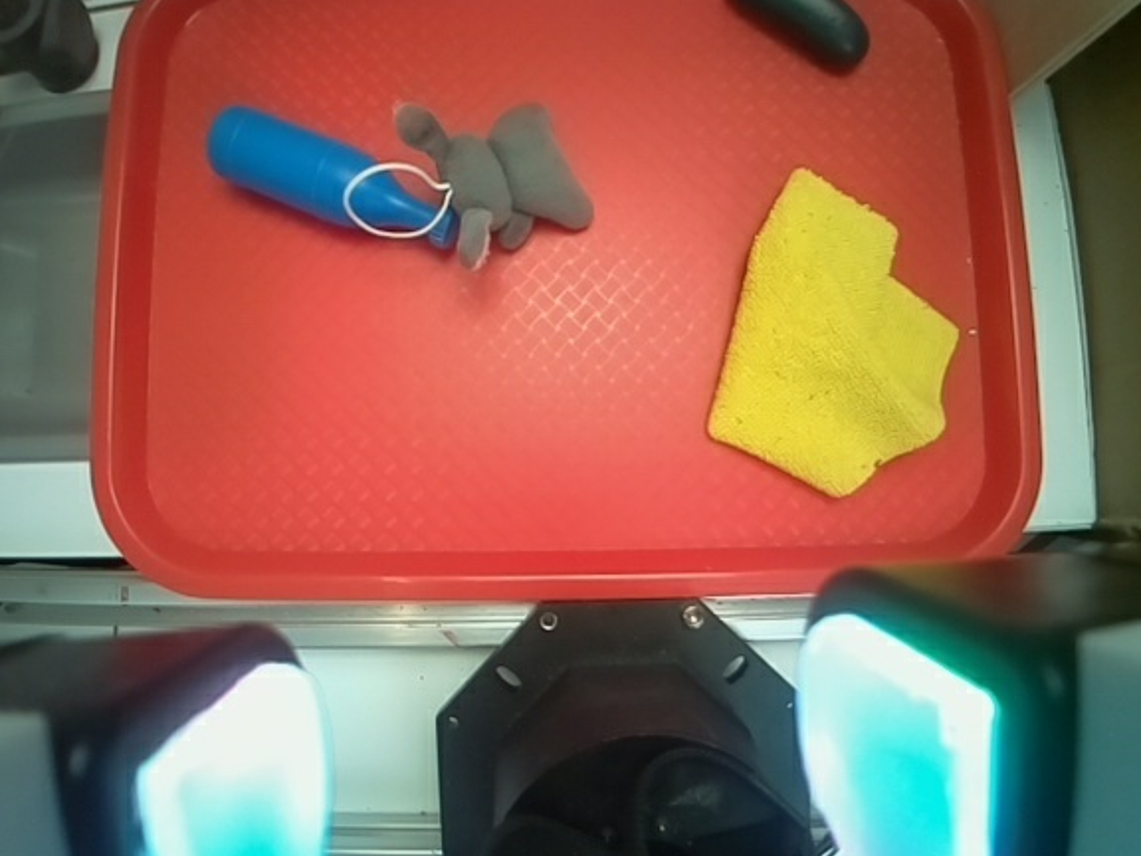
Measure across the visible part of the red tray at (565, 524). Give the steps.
Real span ≈ 40.7 cm
Edges: (100, 274), (1027, 274)
Span in pixels = 1027 - 100 = 927 px
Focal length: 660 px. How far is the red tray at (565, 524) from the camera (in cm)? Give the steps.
Depth = focal length * real span / span in pixels = 660 * 40.7 / 927 = 29.0 cm
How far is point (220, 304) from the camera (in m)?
0.282
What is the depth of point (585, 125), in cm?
29.0
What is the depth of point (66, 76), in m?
0.281
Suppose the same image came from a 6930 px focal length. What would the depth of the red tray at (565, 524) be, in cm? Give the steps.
Depth = focal length * real span / span in pixels = 6930 * 40.7 / 927 = 304.3 cm
